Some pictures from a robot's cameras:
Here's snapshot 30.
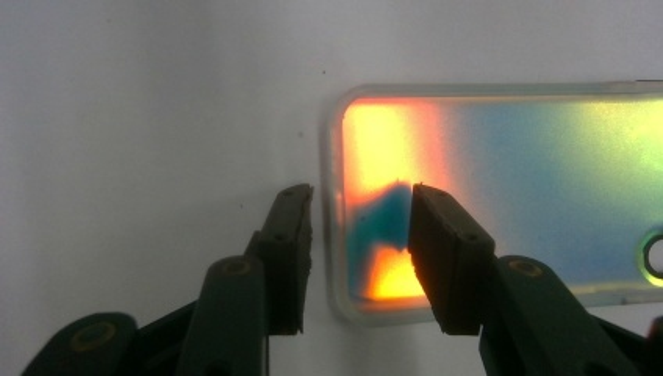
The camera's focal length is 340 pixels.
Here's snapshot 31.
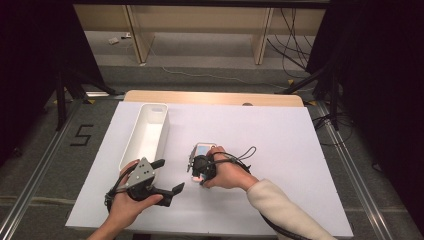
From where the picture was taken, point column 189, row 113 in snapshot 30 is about 10.9 centimeters away.
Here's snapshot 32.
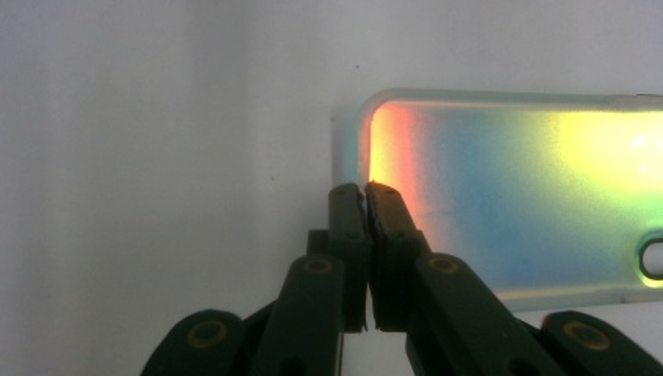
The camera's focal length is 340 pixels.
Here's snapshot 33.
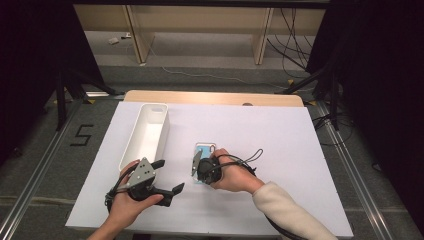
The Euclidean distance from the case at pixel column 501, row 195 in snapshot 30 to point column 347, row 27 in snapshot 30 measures 7.9 centimeters.
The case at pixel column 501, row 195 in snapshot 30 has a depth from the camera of 12.1 centimeters.
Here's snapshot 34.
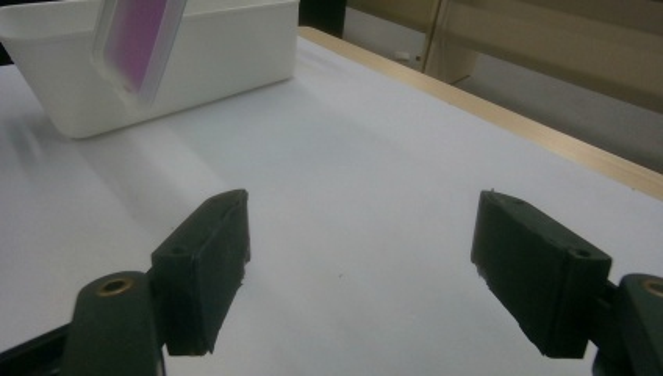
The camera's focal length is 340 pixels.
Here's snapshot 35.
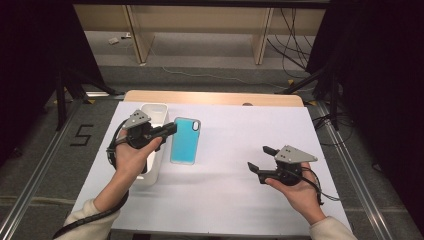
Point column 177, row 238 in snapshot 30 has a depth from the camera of 11.0 centimeters.
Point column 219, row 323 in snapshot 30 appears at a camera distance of 5.2 centimeters.
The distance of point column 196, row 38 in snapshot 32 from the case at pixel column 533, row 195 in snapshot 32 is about 12.9 centimeters.
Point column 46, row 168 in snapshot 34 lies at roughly 28.3 centimeters from the camera.
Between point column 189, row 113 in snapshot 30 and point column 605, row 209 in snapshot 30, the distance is 15.1 centimeters.
